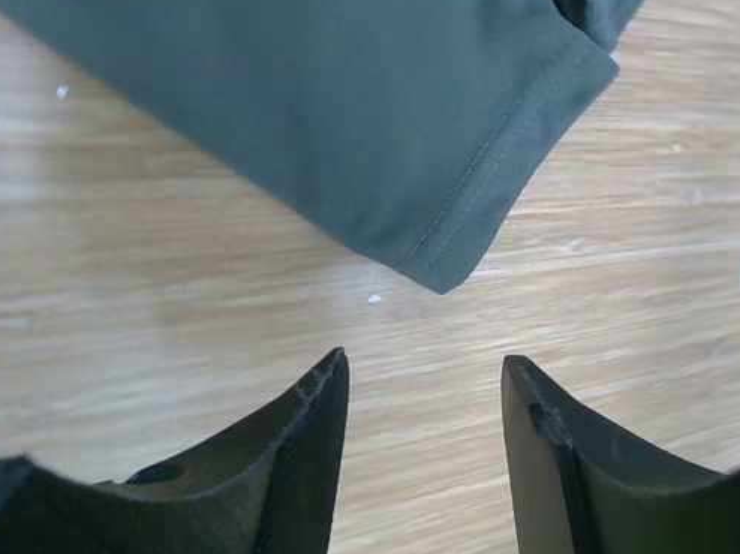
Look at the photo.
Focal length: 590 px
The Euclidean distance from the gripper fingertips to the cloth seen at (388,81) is 85 millimetres.
